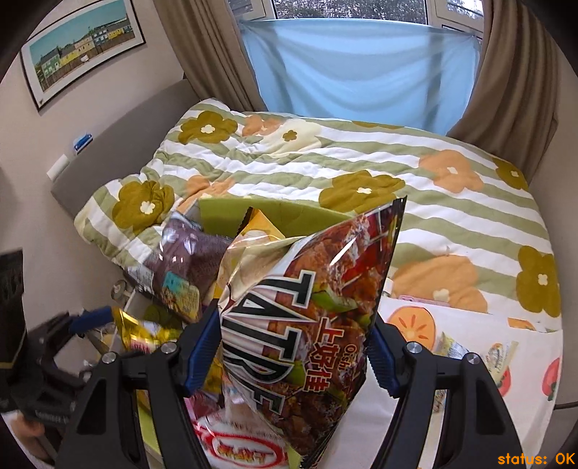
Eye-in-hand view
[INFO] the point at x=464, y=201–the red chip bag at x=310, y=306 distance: 746 mm
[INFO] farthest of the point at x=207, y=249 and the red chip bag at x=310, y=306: The point at x=207, y=249
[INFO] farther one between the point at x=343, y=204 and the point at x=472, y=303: The point at x=343, y=204
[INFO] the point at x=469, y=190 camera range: 558 mm
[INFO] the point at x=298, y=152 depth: 809 mm
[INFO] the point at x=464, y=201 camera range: 539 mm
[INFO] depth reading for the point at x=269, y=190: 717 mm
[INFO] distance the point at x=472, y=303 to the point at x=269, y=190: 687 mm
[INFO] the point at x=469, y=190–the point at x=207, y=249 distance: 808 mm
